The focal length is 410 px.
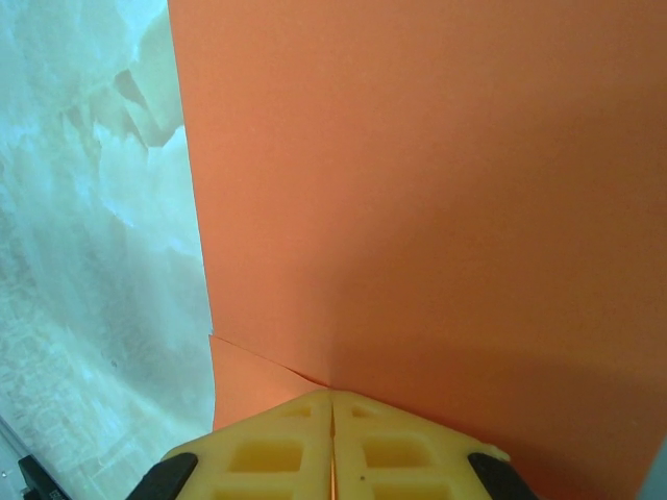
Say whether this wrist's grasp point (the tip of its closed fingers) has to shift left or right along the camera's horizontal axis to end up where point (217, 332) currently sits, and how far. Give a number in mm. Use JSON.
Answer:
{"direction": "left", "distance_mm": 34}

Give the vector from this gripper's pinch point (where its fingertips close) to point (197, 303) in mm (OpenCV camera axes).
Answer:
(-40, -21, 24)

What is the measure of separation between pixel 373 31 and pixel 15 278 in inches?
10.26

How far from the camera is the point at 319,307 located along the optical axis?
0.087m

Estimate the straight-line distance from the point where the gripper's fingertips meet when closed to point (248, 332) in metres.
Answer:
0.030

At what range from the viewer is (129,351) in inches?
6.26

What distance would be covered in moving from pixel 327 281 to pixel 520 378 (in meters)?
0.039

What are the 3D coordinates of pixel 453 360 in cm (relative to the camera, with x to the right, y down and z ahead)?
(2.1, 1.8, 7.0)

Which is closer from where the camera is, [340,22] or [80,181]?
[340,22]

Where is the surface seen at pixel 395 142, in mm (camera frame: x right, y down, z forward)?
(10, -18, 65)

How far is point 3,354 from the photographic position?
320 mm

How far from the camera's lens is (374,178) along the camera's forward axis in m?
0.069

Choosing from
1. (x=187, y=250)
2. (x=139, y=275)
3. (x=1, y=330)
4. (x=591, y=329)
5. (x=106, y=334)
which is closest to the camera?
(x=591, y=329)

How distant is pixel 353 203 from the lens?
7.4 cm

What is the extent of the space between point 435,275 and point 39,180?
0.171 meters

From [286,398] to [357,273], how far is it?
0.045m

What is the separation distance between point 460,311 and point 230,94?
62 mm

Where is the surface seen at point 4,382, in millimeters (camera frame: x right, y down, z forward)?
(-287, 112, 353)

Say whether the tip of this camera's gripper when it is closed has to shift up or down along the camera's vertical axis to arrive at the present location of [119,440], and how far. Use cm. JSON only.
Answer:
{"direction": "down", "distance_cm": 5.7}

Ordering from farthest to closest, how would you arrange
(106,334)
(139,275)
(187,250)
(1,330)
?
(1,330), (106,334), (139,275), (187,250)

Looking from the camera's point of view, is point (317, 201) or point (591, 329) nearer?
point (591, 329)

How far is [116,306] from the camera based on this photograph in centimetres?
15.4

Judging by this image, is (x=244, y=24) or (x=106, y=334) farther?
(x=106, y=334)

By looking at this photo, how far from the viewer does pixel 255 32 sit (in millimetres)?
75

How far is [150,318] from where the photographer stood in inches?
5.48

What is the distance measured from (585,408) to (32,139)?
19.3 centimetres

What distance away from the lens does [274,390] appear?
10.6cm
